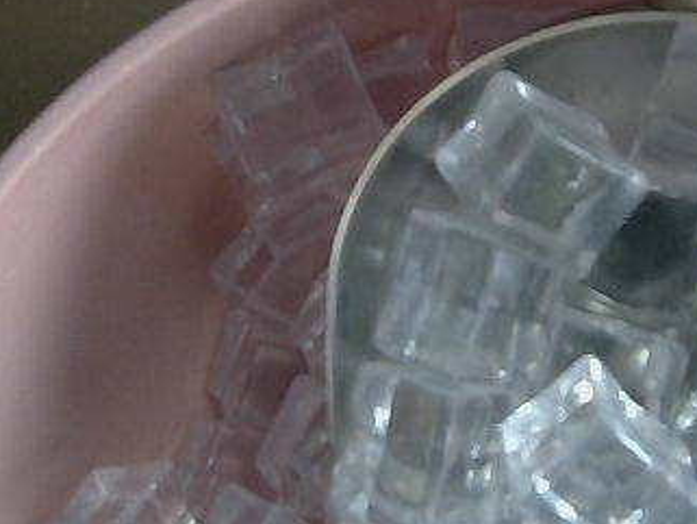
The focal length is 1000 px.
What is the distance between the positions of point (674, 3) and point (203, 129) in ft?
0.294

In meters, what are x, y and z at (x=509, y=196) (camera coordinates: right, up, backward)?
(0.023, 0.009, -0.145)

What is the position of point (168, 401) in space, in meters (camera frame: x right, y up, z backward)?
(-0.038, -0.029, -0.223)

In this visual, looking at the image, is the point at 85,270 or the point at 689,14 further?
the point at 85,270

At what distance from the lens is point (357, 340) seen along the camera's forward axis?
152 millimetres

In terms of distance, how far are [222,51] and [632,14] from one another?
0.226 feet

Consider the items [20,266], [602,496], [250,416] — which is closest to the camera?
[602,496]

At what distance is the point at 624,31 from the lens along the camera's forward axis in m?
0.134

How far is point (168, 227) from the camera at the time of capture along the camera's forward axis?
203mm

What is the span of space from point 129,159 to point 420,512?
7.9 centimetres

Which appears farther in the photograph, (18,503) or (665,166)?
(18,503)

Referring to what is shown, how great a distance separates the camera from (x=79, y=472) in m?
0.207

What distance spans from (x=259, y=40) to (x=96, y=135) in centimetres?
3.1

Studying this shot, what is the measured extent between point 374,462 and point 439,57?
0.228 feet

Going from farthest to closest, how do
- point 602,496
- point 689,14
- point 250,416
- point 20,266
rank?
point 250,416
point 20,266
point 602,496
point 689,14

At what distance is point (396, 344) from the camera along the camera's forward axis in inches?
5.95

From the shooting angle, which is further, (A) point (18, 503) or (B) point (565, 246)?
(A) point (18, 503)

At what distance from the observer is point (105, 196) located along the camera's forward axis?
0.185m

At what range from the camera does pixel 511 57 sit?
13.7 cm

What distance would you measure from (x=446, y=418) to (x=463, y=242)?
0.026 metres

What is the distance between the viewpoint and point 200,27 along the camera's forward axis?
159 millimetres

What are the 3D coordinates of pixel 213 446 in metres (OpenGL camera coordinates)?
(-0.026, -0.036, -0.204)

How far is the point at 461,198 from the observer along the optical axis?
14.6 centimetres
